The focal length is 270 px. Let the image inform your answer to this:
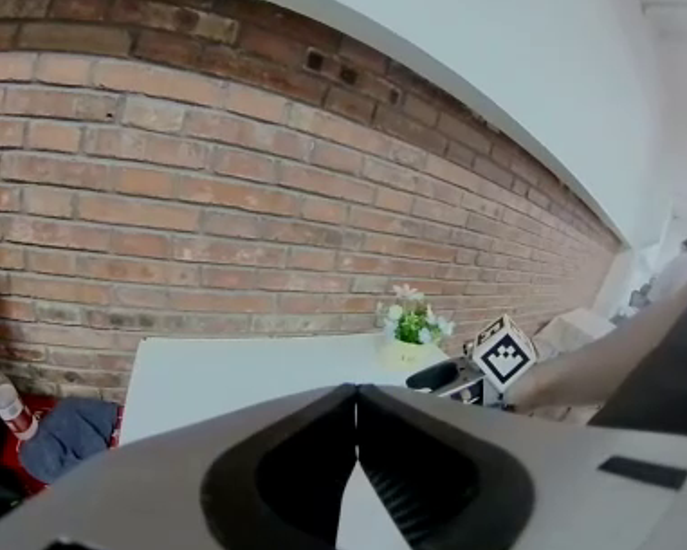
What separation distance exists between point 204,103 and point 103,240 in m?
0.32

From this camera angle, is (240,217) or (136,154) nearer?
(136,154)

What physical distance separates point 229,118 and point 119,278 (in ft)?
1.26

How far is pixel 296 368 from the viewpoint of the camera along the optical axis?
60.9 centimetres

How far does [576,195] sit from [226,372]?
66.54 inches

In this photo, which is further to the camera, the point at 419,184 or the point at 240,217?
the point at 419,184

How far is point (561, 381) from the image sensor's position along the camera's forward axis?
0.31 m

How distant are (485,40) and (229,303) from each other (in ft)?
2.64

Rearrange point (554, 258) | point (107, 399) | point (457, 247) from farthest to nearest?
point (554, 258) → point (457, 247) → point (107, 399)

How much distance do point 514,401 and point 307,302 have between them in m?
0.49

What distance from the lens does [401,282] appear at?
79.7 cm

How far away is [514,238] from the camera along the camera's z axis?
3.257 ft

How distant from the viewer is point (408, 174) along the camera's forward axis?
648mm

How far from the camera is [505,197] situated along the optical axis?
862 millimetres

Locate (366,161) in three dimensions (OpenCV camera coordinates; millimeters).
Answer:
(53, -258, 586)

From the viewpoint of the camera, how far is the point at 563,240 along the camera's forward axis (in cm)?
124.4

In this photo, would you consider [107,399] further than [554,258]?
No

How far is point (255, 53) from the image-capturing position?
0.39 metres

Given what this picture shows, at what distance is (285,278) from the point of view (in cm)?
62.5

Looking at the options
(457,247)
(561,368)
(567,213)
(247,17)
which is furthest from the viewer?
(567,213)

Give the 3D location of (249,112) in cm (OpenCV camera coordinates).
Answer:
(-17.5, -29.9, 44.2)

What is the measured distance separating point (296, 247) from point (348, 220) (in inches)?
5.47

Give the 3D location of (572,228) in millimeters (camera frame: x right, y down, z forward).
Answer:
(1287, -244, 1253)
